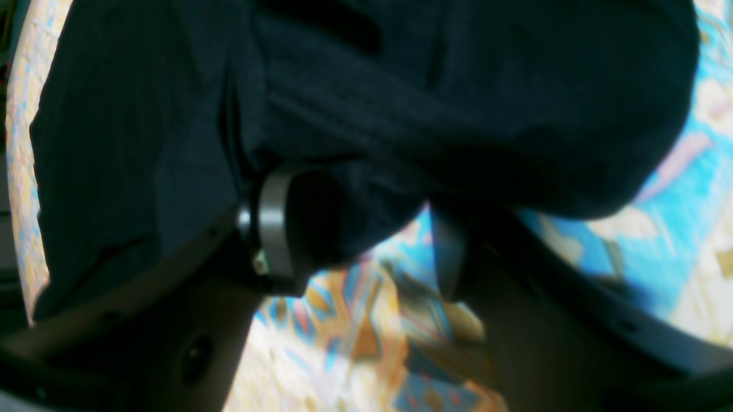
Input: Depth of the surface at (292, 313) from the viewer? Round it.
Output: About 16cm.
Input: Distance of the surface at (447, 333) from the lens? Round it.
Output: About 11cm.
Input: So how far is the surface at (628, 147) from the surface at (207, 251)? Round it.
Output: About 11cm.
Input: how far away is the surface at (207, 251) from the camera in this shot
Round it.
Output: About 7cm.
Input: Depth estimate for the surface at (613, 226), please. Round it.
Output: About 9cm.
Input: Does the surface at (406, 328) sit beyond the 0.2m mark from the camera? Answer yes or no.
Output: No.
